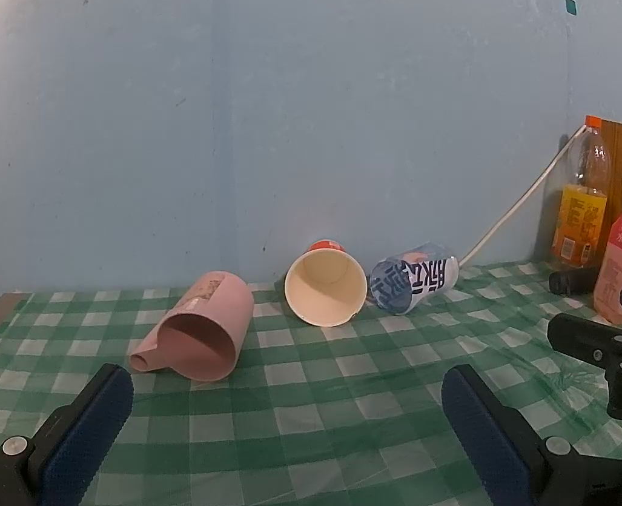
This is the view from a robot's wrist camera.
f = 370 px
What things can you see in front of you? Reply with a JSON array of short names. ["pink pitcher", "paper cup", "clear plastic bottle lying down", "upright bottle with orange cap", "checkered tablecloth", "wall"]
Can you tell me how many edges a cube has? A cube has 12 edges.
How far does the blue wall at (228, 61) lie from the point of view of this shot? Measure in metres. 0.388
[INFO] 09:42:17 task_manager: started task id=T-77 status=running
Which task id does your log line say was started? The log line says task T-77 was started.
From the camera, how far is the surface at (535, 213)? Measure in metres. 0.557
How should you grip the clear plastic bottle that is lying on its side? Close your fingers gently around its body, because thin plastic can crumple or roll away.
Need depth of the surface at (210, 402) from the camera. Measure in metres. 0.294
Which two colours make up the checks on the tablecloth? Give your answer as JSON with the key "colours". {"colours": ["green", "white"]}
